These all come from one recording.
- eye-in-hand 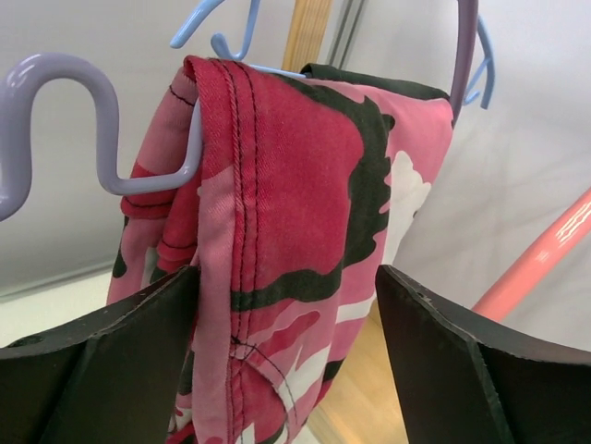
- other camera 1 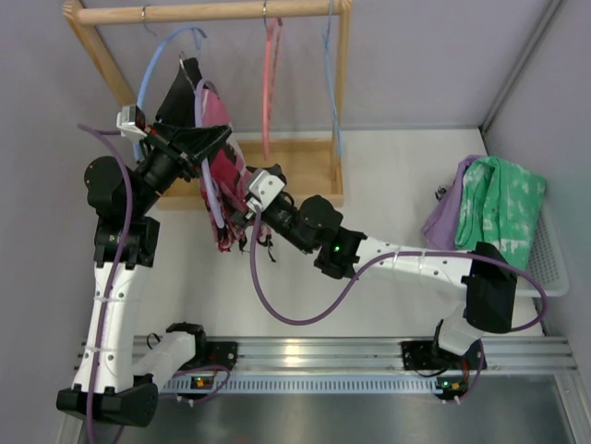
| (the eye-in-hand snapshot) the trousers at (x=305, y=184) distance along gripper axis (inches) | 1 |
